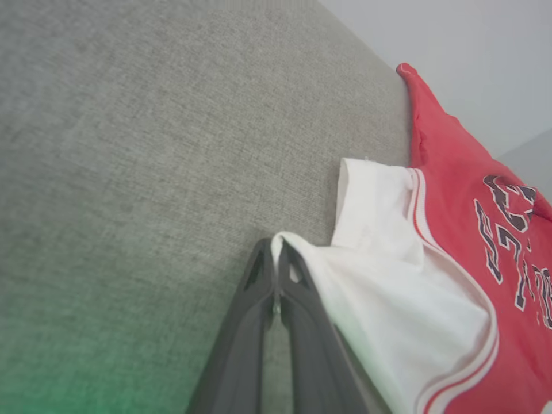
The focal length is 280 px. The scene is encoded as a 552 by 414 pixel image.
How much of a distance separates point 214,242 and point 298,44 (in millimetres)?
154

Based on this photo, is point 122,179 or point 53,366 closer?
point 53,366

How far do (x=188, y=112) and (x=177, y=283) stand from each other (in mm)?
69

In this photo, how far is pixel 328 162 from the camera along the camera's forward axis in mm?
148

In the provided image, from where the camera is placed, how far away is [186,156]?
10.8 cm

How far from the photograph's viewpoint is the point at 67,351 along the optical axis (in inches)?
2.86

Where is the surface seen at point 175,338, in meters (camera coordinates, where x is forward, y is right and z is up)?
(0.086, -0.030, -0.040)

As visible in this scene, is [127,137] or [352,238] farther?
[352,238]

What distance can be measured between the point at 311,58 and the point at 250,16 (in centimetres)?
4.6

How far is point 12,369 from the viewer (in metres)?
0.066

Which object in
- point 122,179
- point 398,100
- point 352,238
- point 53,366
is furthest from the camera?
point 398,100

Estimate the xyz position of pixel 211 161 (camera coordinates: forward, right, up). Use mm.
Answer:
(113, -26, 18)

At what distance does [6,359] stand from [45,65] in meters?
0.092

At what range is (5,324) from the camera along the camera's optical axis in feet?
0.224

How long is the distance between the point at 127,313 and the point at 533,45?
674mm

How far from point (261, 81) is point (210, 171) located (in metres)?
0.067

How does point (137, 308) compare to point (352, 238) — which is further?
point (352, 238)

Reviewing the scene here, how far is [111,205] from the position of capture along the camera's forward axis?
0.294ft

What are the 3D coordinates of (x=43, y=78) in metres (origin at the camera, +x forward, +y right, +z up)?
(0.093, -0.079, 0.044)

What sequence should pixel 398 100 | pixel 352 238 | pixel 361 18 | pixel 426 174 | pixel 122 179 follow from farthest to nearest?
pixel 361 18 > pixel 398 100 > pixel 426 174 > pixel 352 238 > pixel 122 179

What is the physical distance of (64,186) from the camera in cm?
8.5

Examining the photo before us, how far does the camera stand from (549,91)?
0.501 metres

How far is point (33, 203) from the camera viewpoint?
0.260 ft
